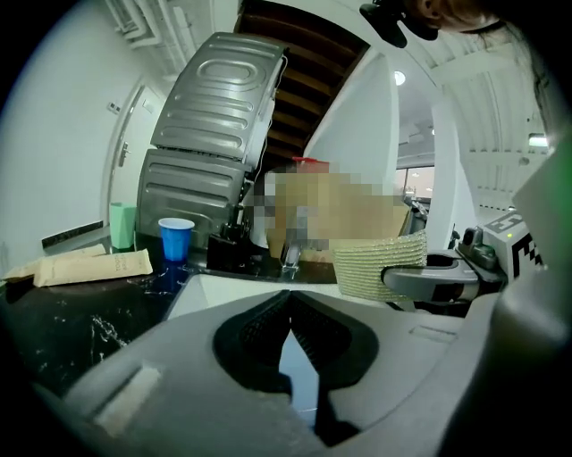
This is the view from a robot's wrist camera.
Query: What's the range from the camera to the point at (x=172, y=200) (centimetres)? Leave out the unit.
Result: 48.6
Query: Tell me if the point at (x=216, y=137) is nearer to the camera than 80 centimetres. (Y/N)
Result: Y
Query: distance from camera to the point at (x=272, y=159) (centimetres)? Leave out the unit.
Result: 213.1
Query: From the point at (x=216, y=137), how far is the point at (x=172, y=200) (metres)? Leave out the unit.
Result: 0.342
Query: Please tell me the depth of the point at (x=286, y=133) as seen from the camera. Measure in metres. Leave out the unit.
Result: 1.763
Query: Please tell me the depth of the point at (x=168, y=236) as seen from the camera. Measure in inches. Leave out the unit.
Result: 8.2
